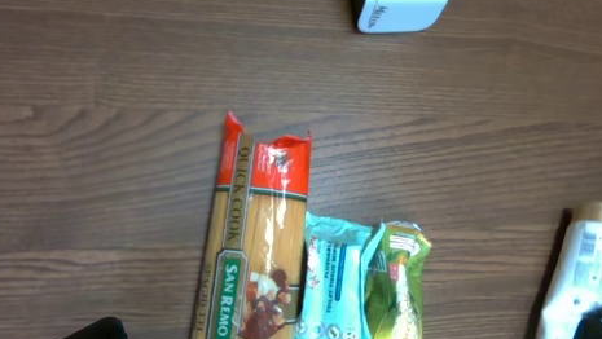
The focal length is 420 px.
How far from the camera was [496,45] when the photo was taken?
1.567 feet

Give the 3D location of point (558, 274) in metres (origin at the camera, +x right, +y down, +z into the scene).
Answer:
(0.273, 0.111, 0.414)

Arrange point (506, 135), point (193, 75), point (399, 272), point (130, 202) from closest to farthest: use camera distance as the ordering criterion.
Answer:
point (399, 272)
point (130, 202)
point (193, 75)
point (506, 135)

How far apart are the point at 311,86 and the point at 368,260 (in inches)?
7.21

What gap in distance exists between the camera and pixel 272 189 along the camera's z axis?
14.27 inches

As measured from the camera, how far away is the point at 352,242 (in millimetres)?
369

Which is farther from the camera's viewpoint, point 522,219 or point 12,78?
point 522,219

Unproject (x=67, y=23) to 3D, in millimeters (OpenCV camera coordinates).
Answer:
(-206, -129, 403)

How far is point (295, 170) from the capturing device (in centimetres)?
37.4

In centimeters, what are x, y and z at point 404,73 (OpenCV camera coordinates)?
(11.2, -10.3, 44.9)

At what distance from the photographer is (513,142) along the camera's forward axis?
454 millimetres

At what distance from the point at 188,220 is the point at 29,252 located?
12.4 cm

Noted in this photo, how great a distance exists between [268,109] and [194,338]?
21.6cm

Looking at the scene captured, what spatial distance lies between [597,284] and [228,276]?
36.7 centimetres

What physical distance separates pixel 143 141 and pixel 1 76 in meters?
0.124

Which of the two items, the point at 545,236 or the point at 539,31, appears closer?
the point at 545,236

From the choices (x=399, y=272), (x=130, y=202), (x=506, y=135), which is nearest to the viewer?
(x=399, y=272)

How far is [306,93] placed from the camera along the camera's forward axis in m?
0.425

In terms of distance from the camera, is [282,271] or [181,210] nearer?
[282,271]

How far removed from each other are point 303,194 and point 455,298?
0.621ft

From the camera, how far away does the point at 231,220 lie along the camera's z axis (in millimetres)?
361

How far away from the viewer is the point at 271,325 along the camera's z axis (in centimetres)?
33.7

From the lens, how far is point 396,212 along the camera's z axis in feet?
1.361
